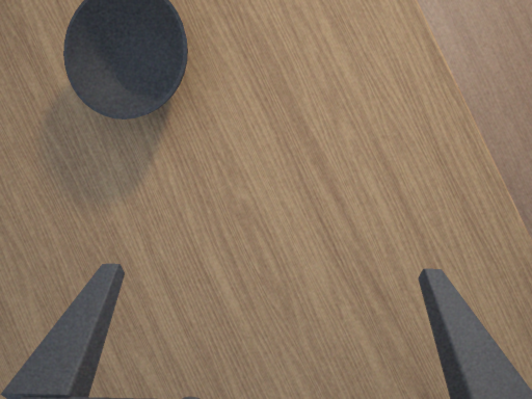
How far must the jaws travel forward to reach the level of the bowl near (125, 55), in centimeters?

approx. 28 cm

Tell me the along-axis distance from the gripper's tips to point (168, 35). [centimeters]

approx. 28 cm

In a straight line, how far is point (33, 31) from the fingertips, in centimeters?

approx. 40 cm

How much does the wrist need to advance for the fingertips to be even with point (36, 141), in centimeters?

approx. 24 cm

gripper to the bowl near (125, 55): go left or go right?

left

